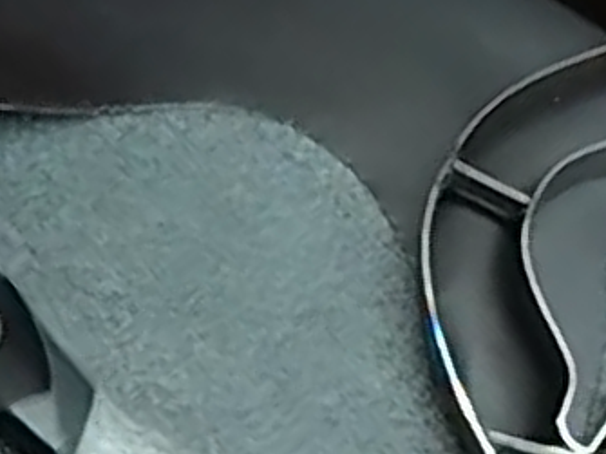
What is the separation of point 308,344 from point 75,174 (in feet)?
0.409

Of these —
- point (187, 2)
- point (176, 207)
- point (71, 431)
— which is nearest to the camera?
point (71, 431)

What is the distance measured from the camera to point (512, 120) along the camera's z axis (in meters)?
0.501

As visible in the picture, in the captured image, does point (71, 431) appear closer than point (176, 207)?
Yes

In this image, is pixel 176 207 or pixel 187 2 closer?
pixel 176 207

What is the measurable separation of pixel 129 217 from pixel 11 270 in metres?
0.052

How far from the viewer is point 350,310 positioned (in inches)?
18.51

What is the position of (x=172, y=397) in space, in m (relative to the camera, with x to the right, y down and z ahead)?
(-0.051, 0.066, 0.455)

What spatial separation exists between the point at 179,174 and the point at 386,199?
0.088 meters

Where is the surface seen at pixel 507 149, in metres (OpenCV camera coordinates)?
(0.087, -0.033, 0.497)

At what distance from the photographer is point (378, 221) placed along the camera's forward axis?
0.485 metres

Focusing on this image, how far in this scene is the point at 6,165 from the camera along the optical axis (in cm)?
50.1

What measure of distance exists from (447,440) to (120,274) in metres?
0.148

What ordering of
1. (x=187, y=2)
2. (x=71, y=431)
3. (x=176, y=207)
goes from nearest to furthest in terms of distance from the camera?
(x=71, y=431)
(x=176, y=207)
(x=187, y=2)

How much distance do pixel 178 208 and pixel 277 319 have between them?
0.065 metres

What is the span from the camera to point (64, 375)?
0.450 meters

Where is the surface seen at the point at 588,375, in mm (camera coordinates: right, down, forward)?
(112, 58, 457)

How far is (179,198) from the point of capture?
49.4cm

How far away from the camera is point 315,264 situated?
1.568ft

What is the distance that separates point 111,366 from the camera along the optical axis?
46.1 centimetres

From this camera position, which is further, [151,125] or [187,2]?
[187,2]

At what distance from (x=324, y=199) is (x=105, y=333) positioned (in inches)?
4.14

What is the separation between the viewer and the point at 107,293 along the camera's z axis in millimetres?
475
